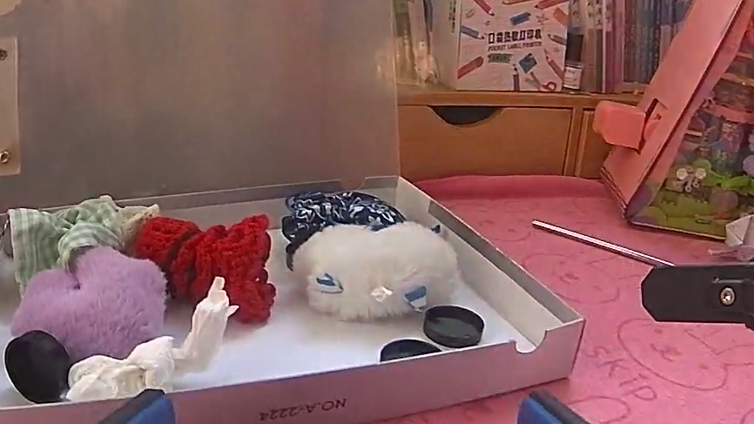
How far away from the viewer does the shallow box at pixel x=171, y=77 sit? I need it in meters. Its depth is about 0.450 m.
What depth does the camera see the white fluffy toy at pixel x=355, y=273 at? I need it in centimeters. Close to 34.5 cm.
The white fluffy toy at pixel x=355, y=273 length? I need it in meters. Probably 0.091 m.
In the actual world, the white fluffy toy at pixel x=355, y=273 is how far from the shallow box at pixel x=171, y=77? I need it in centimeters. I'd say 21.7 cm.
